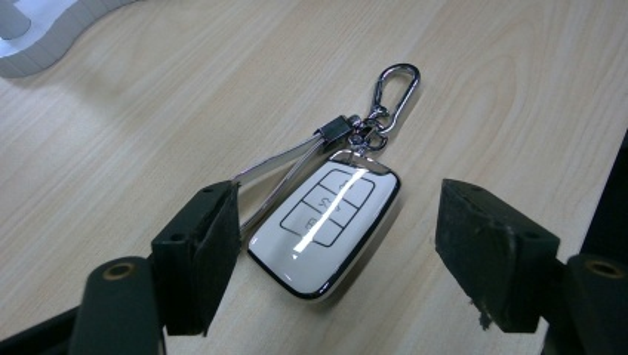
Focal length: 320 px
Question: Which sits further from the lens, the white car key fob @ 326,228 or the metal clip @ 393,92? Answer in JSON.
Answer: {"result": "metal clip"}

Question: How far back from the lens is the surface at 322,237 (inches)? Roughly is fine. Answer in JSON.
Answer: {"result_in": 5}

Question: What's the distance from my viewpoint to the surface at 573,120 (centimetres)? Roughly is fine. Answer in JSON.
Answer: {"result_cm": 16}

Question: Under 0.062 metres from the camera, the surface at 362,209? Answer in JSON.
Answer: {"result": false}

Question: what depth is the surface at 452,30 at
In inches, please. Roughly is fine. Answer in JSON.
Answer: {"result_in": 7}

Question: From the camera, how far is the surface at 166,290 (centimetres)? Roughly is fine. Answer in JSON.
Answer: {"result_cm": 7}

